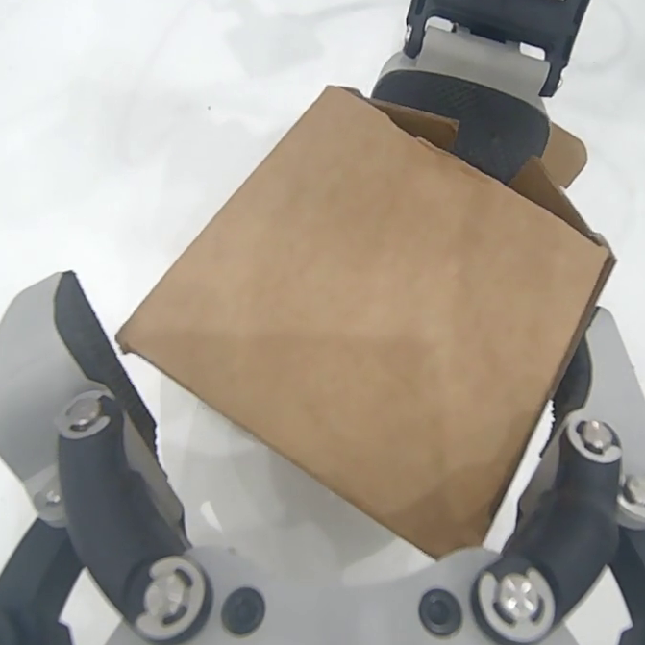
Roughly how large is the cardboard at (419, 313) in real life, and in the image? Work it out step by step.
Real span ≈ 8.1 cm
Endpoints: (237, 191), (547, 399)
Apparent span = √((547 − 237)² + (399 − 191)²) = 373 px
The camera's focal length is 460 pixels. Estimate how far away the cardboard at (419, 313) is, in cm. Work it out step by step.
Depth = focal length × real span / apparent span = 460 × 8.1 / 373 = 10.0 cm
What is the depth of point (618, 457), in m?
0.08
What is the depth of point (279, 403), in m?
0.09
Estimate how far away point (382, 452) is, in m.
0.09
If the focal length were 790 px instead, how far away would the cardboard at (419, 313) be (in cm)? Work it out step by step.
Depth = focal length × real span / apparent span = 790 × 8.1 / 373 = 17.2 cm
